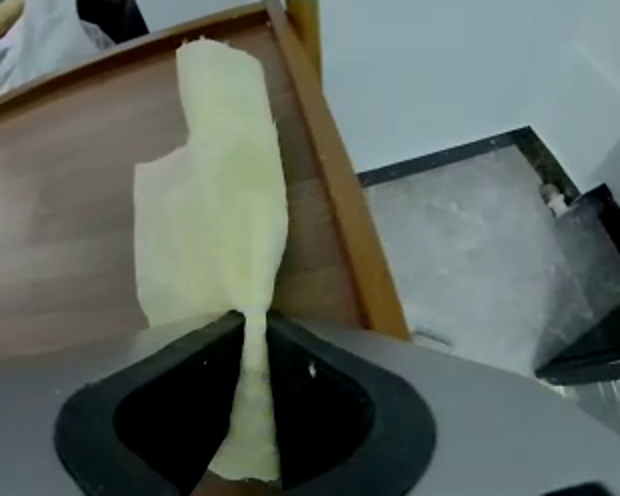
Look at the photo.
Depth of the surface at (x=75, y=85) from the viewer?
6.9 in
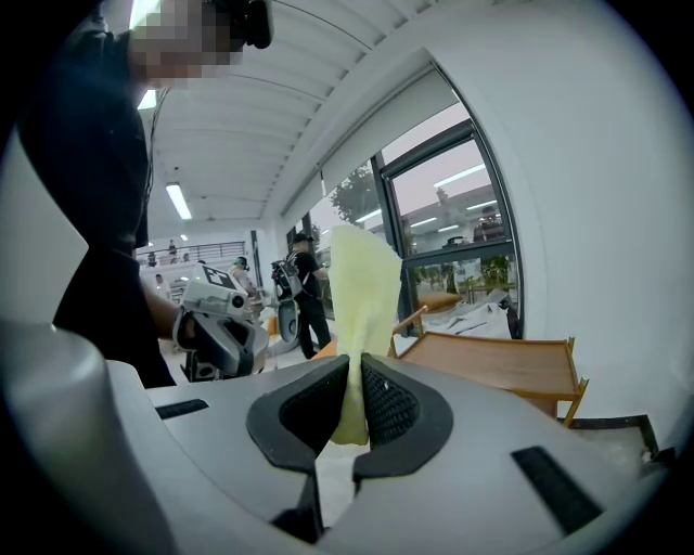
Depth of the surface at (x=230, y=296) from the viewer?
7.9 in
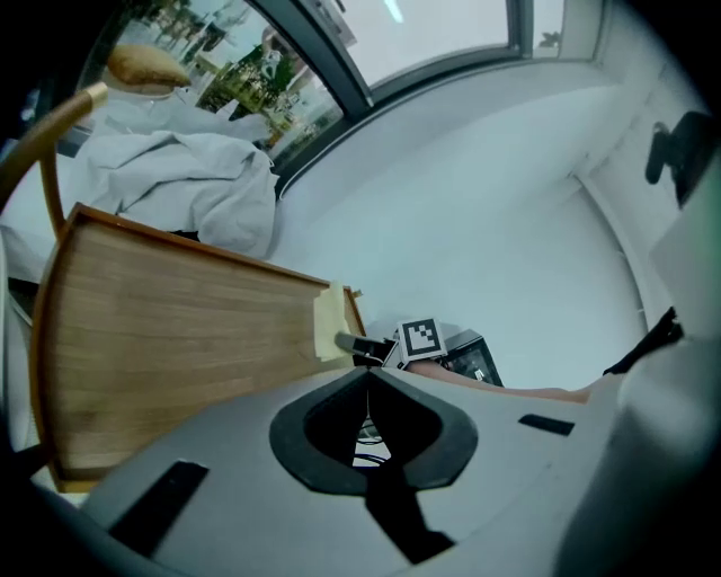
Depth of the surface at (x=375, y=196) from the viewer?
18.5 in
